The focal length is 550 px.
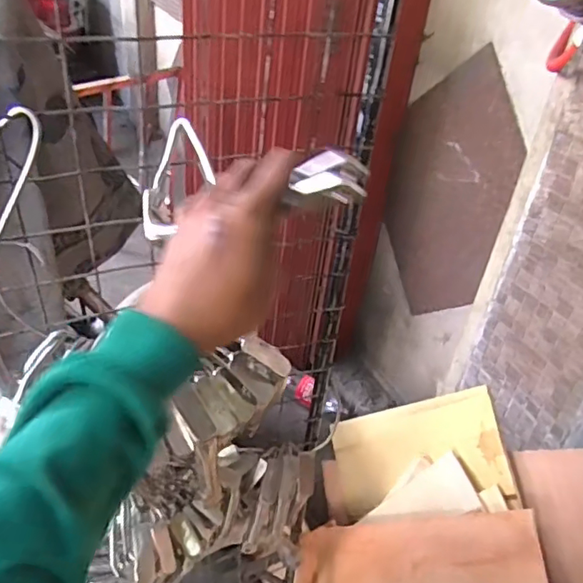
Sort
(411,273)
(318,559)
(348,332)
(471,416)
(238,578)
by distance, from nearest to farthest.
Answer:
(238,578) < (471,416) < (318,559) < (411,273) < (348,332)

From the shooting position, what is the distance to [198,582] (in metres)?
1.038

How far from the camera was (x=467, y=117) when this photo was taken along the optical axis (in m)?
1.492

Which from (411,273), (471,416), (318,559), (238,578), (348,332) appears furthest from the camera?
(348,332)

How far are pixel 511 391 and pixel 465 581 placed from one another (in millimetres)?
467

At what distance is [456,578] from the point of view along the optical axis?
1095mm

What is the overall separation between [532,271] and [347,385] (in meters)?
1.002

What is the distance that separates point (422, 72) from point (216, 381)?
137.9 centimetres

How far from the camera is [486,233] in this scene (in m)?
1.542

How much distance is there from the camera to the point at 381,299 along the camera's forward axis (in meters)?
1.943

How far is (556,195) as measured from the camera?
114.8 centimetres

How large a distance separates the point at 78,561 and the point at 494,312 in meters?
1.242

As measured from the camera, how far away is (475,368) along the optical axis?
57.26 inches

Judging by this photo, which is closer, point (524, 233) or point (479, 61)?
point (524, 233)

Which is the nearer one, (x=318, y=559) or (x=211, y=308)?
(x=211, y=308)

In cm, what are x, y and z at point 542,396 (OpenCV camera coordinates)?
(57.8, 24.3, 125.9)

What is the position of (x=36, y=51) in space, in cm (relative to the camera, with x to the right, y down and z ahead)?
(-40.6, -38.4, 87.3)

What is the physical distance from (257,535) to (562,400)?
0.752 meters

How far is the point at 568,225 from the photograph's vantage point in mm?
1136

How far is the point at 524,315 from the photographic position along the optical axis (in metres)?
1.270

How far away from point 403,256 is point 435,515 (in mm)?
883

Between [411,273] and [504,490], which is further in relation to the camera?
[411,273]

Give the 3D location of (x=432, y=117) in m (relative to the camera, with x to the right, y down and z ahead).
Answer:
(0.412, -0.508, 1.597)
